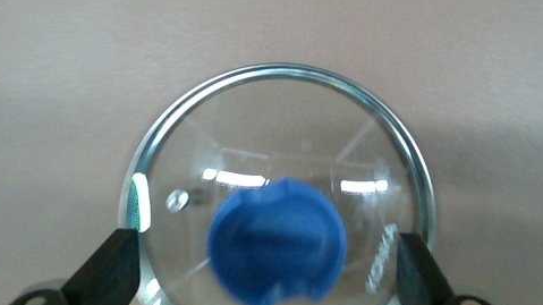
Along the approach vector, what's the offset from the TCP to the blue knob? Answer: Around 2.7 cm.
